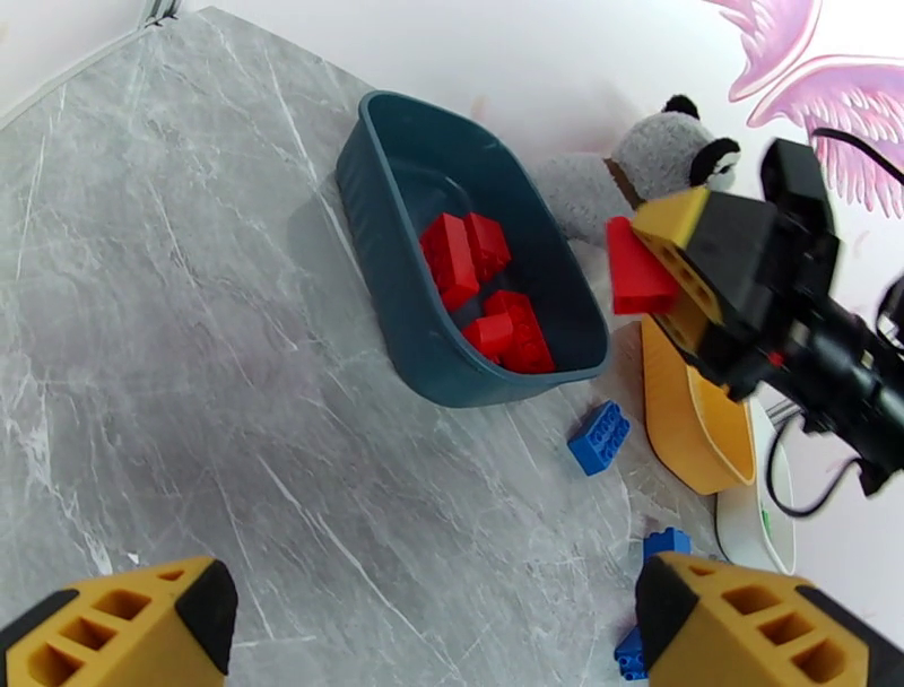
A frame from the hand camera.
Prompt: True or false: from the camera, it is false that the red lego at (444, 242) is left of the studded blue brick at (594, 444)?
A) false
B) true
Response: A

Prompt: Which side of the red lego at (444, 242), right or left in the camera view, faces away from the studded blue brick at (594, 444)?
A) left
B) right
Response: A

